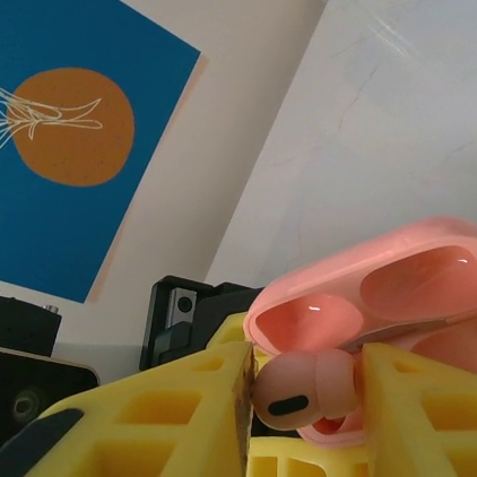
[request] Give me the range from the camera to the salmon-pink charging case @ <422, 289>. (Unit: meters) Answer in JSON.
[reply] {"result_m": 0.090}
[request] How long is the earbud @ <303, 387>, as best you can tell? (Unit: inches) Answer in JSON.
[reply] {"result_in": 0.8}
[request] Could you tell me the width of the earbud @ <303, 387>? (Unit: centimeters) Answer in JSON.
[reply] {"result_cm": 1.4}
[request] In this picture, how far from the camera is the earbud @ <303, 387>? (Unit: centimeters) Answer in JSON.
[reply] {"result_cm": 8.7}
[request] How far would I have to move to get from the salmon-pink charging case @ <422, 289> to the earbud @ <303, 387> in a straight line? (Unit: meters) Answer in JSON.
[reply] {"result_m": 0.030}
